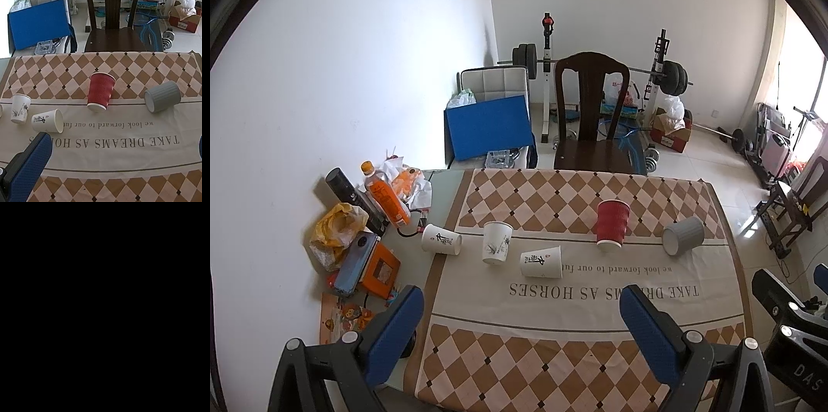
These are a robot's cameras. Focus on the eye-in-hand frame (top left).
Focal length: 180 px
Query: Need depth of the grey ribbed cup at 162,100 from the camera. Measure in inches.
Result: Around 21.8in
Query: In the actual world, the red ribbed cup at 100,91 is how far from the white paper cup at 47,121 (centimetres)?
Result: Around 19.0cm
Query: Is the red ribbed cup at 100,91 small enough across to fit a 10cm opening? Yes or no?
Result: Yes
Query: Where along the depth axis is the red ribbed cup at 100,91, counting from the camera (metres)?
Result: Around 0.559m
